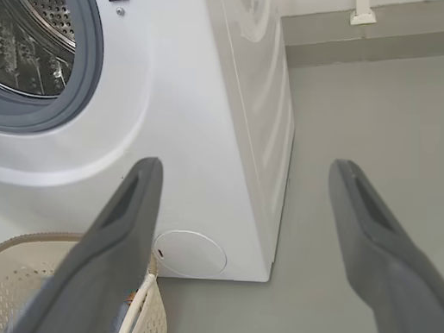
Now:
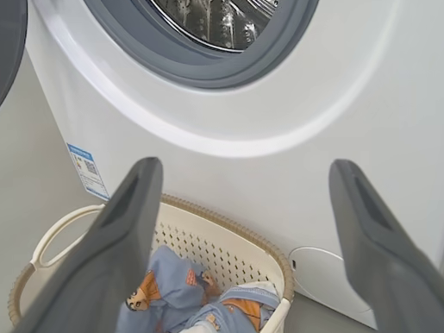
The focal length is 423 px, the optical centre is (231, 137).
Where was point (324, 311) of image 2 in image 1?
[200, 283]
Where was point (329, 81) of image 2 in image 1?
[131, 99]
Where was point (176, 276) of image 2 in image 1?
hidden
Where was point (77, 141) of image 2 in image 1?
out of view
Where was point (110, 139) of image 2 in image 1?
out of view
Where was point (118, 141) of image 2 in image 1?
out of view
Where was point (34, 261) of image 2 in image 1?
out of view
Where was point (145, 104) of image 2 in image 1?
out of view
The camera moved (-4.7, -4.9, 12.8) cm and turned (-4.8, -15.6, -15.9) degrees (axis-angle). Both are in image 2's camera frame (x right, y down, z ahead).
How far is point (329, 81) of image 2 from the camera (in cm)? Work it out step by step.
In image 1: (131, 99)
Lens distortion: small
Without the rotation = (131, 99) rotated by (4.8, 15.6, 15.9) degrees = (265, 54)
Disparity in x = 265 − 329 = -64 px
Pixels from centre = 265 − 231 = 34 px
Depth = (focal length × move right − pixels from centre × move ahead) ÷ disparity = (423 × (-4.7) − 34 × 12.8) ÷ (-64) = (-1988.1 − 435.2) ÷ (-64) = -2423.3 ÷ (-64) = 37.9 cm
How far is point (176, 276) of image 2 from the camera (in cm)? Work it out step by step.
In image 1: hidden, so can't triangulate
Depth by eye ≈ 52.5 cm
